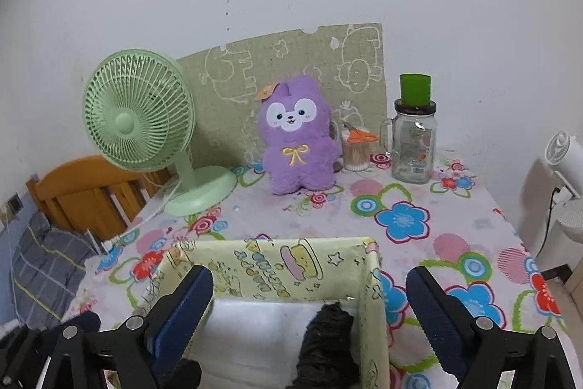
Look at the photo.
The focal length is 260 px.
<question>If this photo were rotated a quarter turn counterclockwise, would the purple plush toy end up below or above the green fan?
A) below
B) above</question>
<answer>B) above</answer>
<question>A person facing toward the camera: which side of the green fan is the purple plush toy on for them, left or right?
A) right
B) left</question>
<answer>B) left</answer>
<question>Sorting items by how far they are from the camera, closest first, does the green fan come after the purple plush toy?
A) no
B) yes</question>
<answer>A) no</answer>
